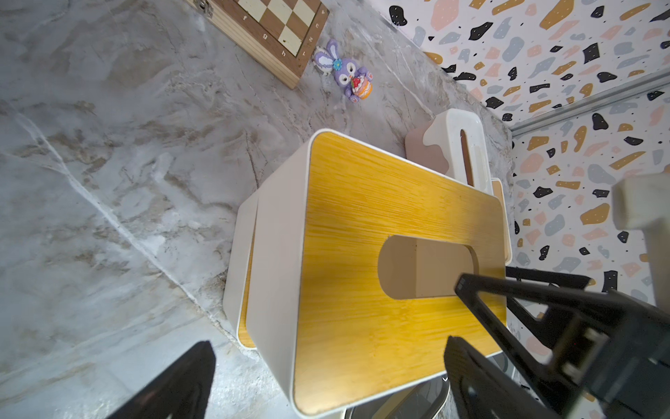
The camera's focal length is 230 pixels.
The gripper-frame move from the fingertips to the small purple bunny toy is 32 mm right, 105 mm up and 341 mm forward.
